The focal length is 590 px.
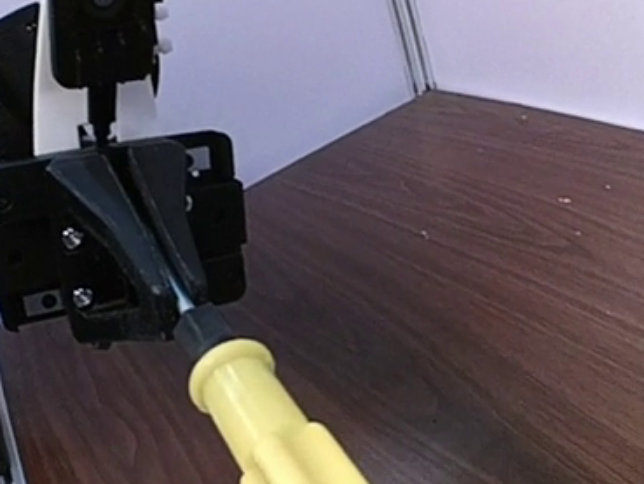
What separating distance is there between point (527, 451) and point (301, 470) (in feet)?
0.916

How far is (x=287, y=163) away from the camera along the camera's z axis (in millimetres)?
826

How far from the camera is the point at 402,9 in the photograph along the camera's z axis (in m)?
0.861

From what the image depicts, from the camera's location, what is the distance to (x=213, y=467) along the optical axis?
1.233 ft

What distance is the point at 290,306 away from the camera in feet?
1.673

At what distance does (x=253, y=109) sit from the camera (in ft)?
2.542

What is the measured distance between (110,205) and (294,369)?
0.300 meters

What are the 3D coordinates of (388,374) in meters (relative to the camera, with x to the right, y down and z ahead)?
(0.047, 0.093, 0.410)

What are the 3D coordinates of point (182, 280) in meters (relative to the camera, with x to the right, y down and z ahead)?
(-0.035, 0.010, 0.147)

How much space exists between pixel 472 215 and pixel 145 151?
41.5 cm

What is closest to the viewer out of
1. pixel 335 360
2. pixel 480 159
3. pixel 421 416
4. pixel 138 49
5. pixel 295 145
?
pixel 138 49

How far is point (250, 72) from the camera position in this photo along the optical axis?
0.760 metres

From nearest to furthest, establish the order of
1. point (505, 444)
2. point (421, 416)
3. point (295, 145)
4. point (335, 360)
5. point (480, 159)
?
point (505, 444) < point (421, 416) < point (335, 360) < point (480, 159) < point (295, 145)

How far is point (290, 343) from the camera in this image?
18.42 inches

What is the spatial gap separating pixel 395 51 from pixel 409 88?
0.066 meters

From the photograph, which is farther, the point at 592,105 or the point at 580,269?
the point at 592,105

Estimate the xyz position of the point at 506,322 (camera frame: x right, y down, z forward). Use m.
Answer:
(0.137, 0.059, 0.421)

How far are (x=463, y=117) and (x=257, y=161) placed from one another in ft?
0.926

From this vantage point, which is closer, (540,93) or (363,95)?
(540,93)

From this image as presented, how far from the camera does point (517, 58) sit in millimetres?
749

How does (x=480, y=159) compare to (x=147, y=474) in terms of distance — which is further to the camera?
(x=480, y=159)

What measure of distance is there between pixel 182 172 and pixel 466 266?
13.77 inches

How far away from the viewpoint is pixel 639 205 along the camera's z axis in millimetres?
492
